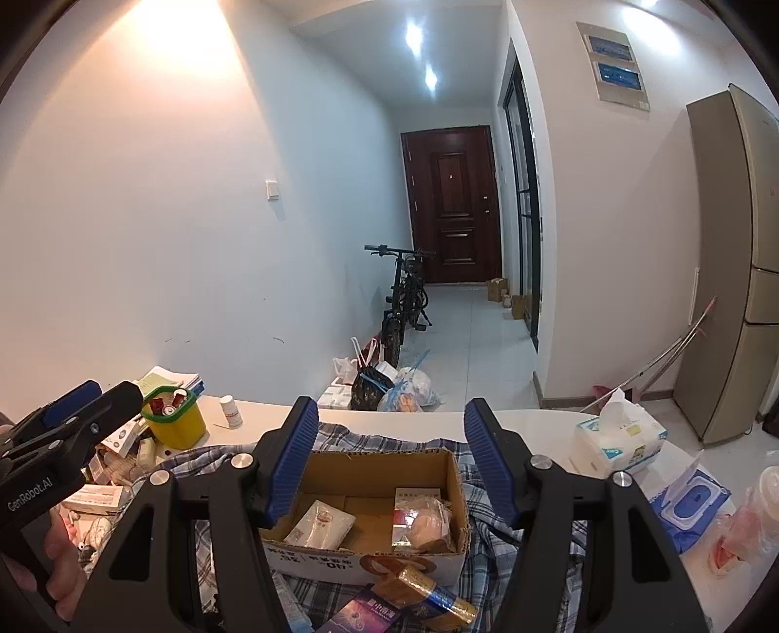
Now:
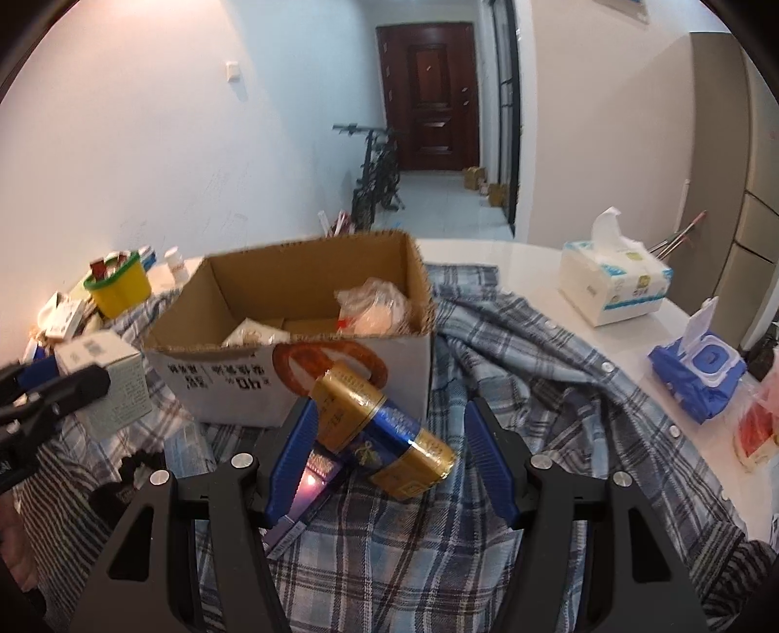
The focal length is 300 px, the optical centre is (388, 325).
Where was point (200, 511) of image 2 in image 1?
on the gripper
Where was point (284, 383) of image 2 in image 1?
[364, 569]
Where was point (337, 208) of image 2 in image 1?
[368, 328]
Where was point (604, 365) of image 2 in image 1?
hidden
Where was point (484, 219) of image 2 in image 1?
[507, 333]
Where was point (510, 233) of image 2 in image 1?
[533, 349]
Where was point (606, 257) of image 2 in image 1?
[609, 438]
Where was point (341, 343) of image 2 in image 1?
[409, 557]
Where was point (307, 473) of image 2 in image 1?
[376, 617]
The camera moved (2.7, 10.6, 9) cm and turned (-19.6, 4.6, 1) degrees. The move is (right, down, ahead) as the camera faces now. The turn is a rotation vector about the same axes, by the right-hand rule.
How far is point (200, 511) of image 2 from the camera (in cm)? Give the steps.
Same point in image 1: it moves with the camera, so can't triangulate
Depth by eye ≈ 5.8 cm
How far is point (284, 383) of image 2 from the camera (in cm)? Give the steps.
Same point in image 1: (364, 569)
Lens distortion: too large to triangulate
Depth by eye ≈ 17.9 cm
